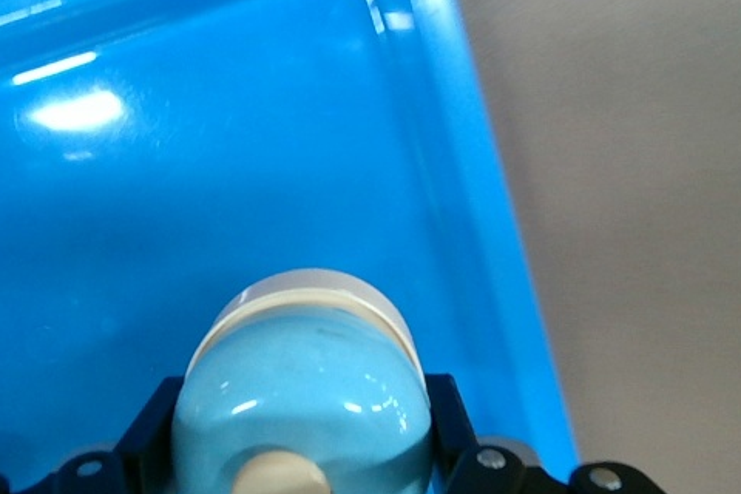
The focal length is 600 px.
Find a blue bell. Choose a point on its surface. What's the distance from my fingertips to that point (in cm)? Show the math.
Where the fingertips would meet: pixel (306, 400), depth ≈ 16.4 cm
Blue bell: pixel (304, 437), depth ≈ 11.4 cm
Ahead = object depth − fingertip depth = 11.4 − 16.4 = -5.0 cm
Right of the fingertips ≈ 0.3 cm
Down from the fingertips ≈ -1.1 cm
Distance = √(ahead² + right² + down²) = √((-5.0)² + 0.3² + (-1.1)²) = 5.1 cm
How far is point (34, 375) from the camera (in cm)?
25.1
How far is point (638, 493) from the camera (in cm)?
10.0
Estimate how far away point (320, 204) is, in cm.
23.7
